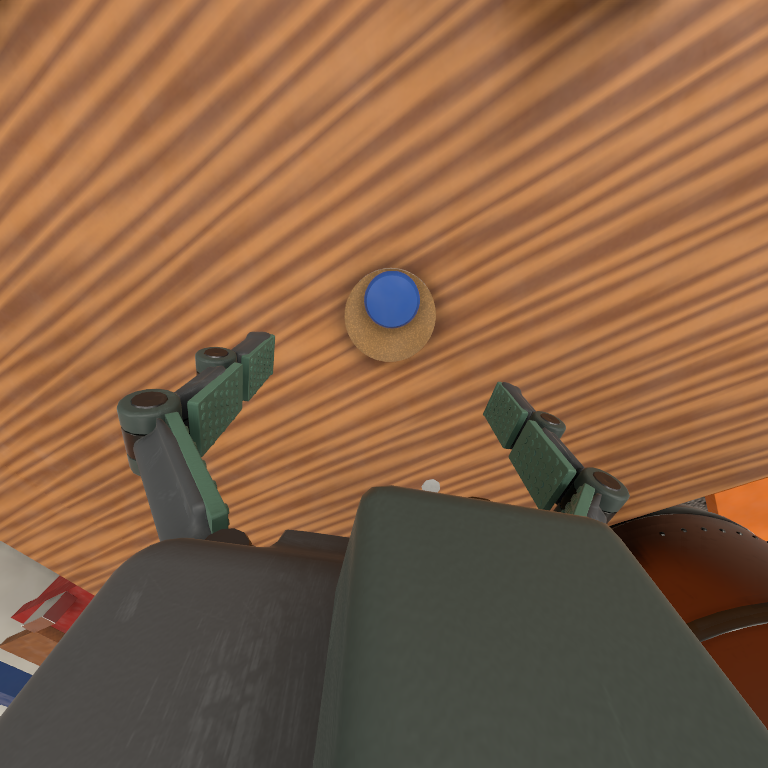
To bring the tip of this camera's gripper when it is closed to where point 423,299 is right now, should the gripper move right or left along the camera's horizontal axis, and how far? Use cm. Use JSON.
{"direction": "right", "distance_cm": 3.9}

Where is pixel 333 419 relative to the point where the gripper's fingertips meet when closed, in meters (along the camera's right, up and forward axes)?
(-0.069, -0.050, 0.226)

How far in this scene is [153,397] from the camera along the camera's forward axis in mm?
94

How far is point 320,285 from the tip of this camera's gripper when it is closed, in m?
0.195

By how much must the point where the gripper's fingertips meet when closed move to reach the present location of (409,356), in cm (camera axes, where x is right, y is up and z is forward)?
(2.7, 2.9, 16.2)

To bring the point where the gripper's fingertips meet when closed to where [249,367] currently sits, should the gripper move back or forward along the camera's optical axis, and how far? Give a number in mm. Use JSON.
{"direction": "back", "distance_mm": 36}

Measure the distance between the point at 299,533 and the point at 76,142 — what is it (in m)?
0.428

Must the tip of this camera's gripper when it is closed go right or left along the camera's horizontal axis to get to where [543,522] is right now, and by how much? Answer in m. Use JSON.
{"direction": "right", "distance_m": 0.017}

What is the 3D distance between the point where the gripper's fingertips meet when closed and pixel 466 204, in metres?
0.215

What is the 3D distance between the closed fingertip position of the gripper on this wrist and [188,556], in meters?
0.136

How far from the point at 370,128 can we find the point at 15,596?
3279 millimetres

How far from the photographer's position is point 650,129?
0.825ft

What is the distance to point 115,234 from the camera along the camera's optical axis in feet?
1.009

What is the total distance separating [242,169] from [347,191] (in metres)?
0.099

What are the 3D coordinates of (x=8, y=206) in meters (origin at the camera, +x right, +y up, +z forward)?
(-0.381, 0.180, 0.300)

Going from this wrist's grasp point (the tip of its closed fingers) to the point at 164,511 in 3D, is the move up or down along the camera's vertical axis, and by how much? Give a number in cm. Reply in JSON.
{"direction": "down", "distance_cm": 3.3}

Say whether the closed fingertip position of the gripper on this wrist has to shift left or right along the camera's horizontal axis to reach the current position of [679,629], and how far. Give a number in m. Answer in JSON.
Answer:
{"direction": "right", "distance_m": 0.024}

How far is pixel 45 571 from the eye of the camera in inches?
80.96

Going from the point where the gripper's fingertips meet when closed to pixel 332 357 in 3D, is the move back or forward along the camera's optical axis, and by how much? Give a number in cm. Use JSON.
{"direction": "forward", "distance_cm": 18.6}

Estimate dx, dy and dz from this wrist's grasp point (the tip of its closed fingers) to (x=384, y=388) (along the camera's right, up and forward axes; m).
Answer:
(-0.001, -0.008, 0.201)
